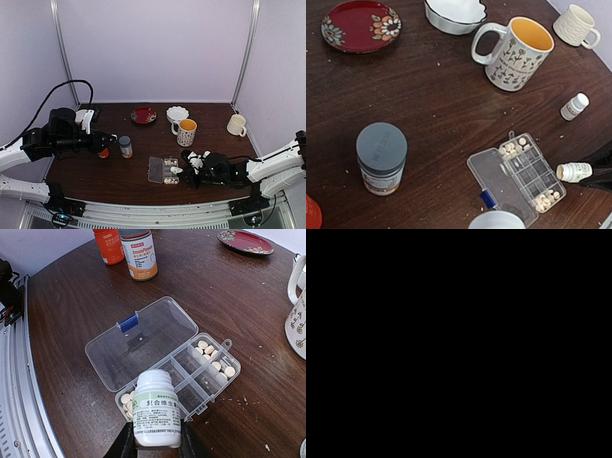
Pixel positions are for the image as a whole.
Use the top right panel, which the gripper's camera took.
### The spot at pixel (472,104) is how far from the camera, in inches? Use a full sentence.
From the lens, the spot at pixel (472,104) is about 17.2 in away.

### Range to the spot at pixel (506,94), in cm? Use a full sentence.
Relative to the camera, the spot at pixel (506,94) sits at a depth of 47.4 cm.

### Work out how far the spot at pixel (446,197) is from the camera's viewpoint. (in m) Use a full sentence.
The estimated depth of the spot at pixel (446,197) from the camera is 0.339 m.

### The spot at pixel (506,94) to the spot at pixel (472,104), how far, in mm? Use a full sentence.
The Euclidean distance from the spot at pixel (506,94) to the spot at pixel (472,104) measures 79 mm.

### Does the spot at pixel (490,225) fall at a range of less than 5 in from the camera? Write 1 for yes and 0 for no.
1

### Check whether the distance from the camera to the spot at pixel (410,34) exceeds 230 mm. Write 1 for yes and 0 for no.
1

